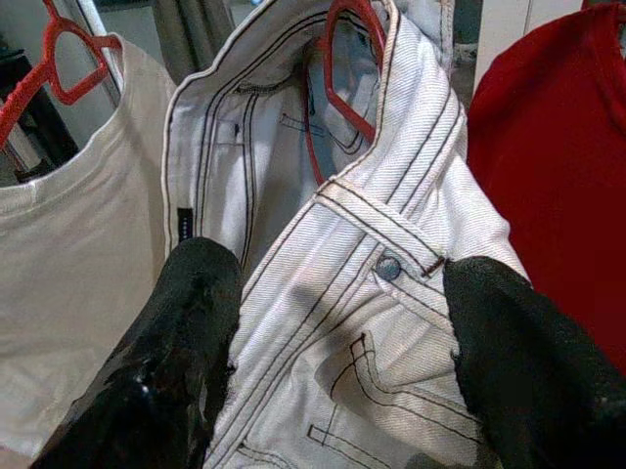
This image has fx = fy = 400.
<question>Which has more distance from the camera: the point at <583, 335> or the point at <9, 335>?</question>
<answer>point at <9, 335></answer>
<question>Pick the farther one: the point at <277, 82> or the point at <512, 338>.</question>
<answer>point at <277, 82></answer>
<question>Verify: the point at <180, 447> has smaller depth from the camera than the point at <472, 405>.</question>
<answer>Yes</answer>
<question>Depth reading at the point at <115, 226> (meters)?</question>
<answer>0.272</answer>
